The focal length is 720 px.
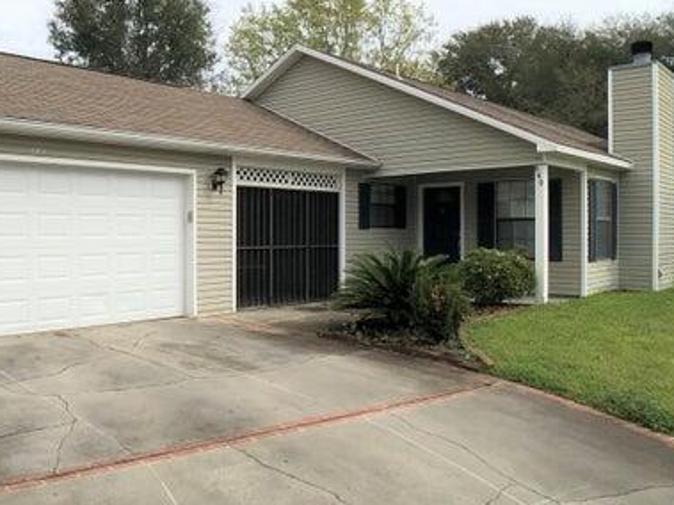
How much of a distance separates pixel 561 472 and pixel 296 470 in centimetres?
181

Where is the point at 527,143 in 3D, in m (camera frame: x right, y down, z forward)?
(3.03, -1.77, 12.03)

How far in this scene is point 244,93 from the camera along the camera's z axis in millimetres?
16137

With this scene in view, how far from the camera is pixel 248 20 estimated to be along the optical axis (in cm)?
3306

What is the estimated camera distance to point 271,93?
15695 mm

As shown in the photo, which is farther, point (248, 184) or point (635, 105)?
point (635, 105)

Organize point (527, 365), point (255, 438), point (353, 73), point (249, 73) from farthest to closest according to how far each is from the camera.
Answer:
point (249, 73), point (353, 73), point (527, 365), point (255, 438)

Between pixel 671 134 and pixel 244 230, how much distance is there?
9.71 meters

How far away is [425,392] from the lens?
6791mm

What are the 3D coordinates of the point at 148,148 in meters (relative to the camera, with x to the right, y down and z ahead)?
(-2.63, -1.46, 9.75)

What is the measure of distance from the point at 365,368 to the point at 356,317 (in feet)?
7.60

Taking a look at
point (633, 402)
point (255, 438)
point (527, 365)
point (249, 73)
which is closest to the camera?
point (255, 438)

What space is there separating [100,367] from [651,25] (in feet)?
102

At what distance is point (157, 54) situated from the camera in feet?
92.3

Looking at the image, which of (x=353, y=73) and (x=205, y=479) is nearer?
(x=205, y=479)

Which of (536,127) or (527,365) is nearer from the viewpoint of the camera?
(527,365)

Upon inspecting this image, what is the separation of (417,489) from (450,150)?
9.13m

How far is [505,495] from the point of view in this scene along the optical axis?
15.0 feet

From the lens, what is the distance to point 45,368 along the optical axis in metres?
6.76

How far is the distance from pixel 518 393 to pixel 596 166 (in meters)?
8.19

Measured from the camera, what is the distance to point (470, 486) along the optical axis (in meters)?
4.67

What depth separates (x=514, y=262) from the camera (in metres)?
12.2

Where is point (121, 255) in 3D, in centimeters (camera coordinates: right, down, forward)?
(-295, 4, 955)
